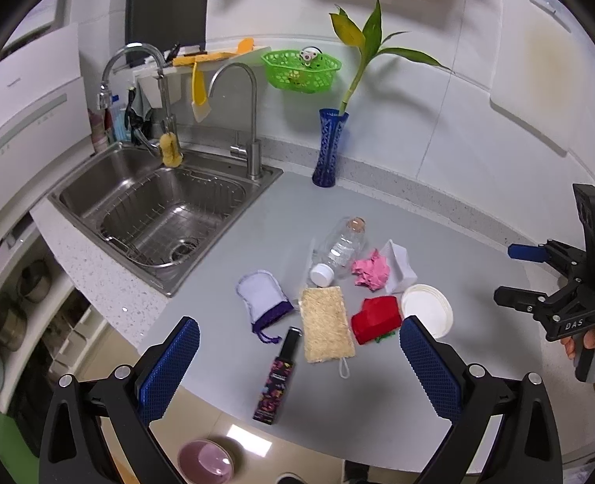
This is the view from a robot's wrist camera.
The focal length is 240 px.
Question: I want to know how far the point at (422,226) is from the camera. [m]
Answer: The camera is 0.484 m from the point at (422,226).

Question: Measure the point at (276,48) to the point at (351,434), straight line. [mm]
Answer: It's about 698 mm.

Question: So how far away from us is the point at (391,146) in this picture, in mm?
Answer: 482 mm.

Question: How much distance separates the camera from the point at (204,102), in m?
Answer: Roughly 0.404 m from the viewpoint.

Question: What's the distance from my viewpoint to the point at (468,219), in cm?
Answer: Around 48.4 cm.

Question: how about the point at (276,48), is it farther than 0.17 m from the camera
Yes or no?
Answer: yes

